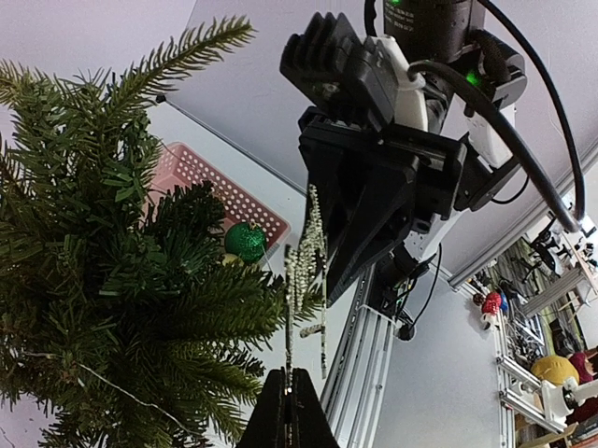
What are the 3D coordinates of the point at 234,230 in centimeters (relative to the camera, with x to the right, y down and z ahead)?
(-9.9, 2.0, 55.3)

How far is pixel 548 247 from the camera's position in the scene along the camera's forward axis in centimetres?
337.9

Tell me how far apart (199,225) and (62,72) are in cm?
53.9

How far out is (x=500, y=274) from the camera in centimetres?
323.6

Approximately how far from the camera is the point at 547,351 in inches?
104.83

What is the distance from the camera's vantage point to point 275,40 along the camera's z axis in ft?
2.25

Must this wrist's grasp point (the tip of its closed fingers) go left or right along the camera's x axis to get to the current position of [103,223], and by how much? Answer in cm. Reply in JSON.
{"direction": "left", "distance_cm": 8.4}

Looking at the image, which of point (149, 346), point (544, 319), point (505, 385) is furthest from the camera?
point (544, 319)

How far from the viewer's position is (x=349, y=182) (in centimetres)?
17.5

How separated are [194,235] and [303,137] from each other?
0.304ft

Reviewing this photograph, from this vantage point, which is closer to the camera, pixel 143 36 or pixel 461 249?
pixel 143 36

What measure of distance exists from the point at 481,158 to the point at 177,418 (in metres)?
0.47

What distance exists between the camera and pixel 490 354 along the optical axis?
0.75 metres

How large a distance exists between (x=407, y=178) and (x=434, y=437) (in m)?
0.62

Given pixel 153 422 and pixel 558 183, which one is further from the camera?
pixel 558 183

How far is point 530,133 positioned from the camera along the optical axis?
1.937ft

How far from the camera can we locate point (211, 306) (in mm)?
152

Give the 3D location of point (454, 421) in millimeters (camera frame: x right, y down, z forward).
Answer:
(362, 447, 538)

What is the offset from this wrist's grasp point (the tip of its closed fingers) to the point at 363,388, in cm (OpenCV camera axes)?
(13.2, 25.6, 41.9)

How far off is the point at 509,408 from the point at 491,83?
0.90 m

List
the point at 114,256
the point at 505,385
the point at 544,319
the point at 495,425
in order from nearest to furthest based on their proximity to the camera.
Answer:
the point at 114,256 → the point at 495,425 → the point at 505,385 → the point at 544,319

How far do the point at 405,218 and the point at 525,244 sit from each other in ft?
17.11

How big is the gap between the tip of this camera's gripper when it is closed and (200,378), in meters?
0.09

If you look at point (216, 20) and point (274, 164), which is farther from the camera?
point (274, 164)

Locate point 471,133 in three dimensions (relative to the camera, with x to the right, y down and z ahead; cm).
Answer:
(23.2, -10.9, 35.4)

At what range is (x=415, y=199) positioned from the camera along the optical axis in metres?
0.18

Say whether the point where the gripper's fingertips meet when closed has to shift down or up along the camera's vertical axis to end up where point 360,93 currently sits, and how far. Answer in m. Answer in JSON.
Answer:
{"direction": "up", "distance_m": 0.100}
